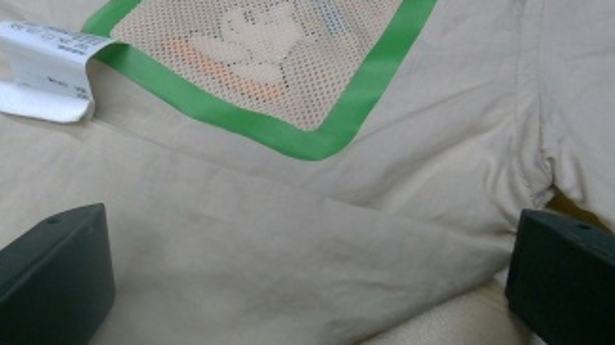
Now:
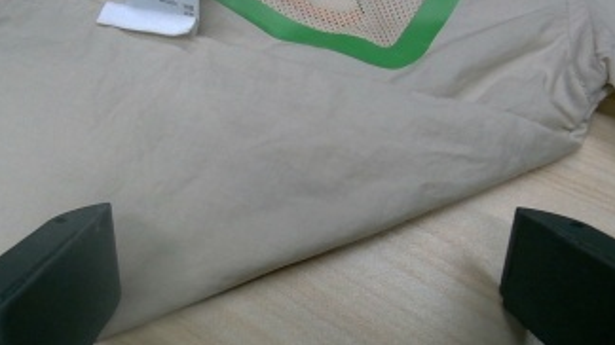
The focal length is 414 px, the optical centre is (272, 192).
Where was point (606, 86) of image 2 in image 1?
[552, 187]
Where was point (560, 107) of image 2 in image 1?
[503, 208]
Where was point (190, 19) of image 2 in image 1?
[83, 103]
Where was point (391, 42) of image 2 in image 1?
[316, 125]
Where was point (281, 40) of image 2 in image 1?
[191, 123]
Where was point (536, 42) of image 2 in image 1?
[478, 126]
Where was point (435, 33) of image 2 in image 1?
[366, 113]
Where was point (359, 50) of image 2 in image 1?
[278, 135]
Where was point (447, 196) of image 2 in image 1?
[359, 333]
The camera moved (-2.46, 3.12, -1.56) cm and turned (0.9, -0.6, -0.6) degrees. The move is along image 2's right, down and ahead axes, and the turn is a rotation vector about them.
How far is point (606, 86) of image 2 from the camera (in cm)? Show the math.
In image 1: (552, 187)
Lens distortion: small
Without the rotation = (552, 187) rotated by (-0.9, 0.6, 0.6) degrees = (558, 196)
Disparity in y = 196 - 86 = 110 px
Pixels from centre = 196 - 192 = 4 px
Depth = (focal length * move down - pixels from centre * move ahead) / disparity = (414 * 3.12 - 4 * (-1.56)) / 110 = (1291.68 - (-6.24)) / 110 = 1297.92 / 110 = 11.8 cm
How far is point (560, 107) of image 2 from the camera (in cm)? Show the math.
In image 1: (503, 208)
Lens distortion: small
Without the rotation = (503, 208) rotated by (-0.9, 0.6, 0.6) degrees = (509, 217)
Disparity in y = 217 - 107 = 110 px
Pixels from centre = 217 - 192 = 25 px
Depth = (focal length * move down - pixels from centre * move ahead) / disparity = (414 * 3.12 - 25 * (-1.56)) / 110 = (1291.68 - (-39)) / 110 = 1330.68 / 110 = 12.1 cm
